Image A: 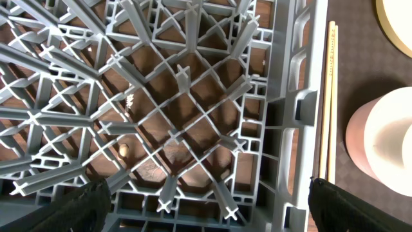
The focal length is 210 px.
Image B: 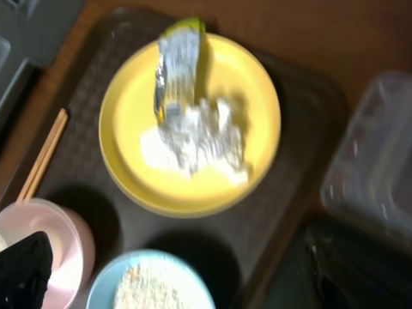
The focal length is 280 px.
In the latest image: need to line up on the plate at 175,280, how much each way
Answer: right 0cm and down 16cm
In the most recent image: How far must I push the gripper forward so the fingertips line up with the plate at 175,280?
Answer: ~13cm
